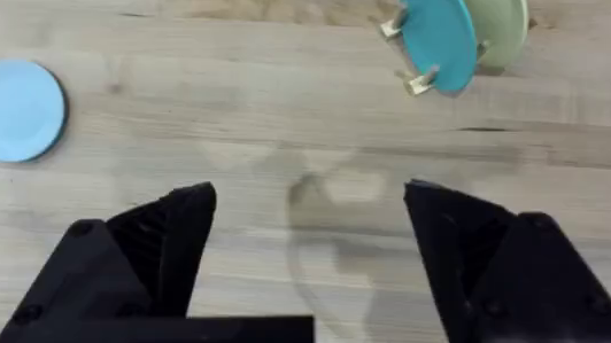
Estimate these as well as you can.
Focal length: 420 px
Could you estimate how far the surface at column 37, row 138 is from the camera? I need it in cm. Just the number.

46.6

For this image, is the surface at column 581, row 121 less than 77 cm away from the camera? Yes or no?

Yes.

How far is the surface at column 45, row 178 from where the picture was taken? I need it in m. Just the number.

0.471

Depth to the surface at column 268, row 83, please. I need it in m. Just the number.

0.460

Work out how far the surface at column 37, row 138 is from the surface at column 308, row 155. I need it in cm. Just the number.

30.1

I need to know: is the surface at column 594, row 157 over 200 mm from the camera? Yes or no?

Yes.

